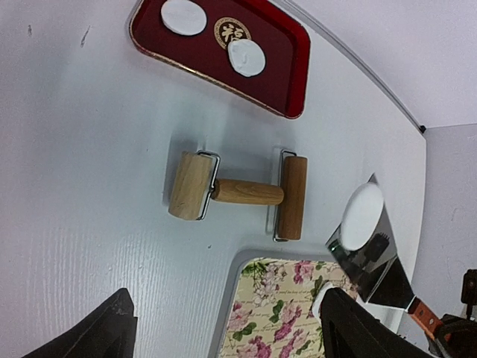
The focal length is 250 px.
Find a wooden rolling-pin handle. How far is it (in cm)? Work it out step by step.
Position in the image: (237, 192)
Opposite edges: (247, 203), (249, 182)
Size in the image = sqrt((249 - 247)**2 + (203 - 182)**2) = 21 px
Actual size ~ 2.3 cm
Depth = focal length * actual size / size in the image = 250 * 2.3 / 21 = 27.4 cm
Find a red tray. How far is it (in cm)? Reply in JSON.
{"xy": [277, 89], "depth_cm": 32.7}
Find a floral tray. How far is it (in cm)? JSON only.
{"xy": [272, 322], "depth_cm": 31.4}
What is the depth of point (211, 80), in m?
0.259
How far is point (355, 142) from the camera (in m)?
0.430
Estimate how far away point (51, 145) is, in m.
0.191
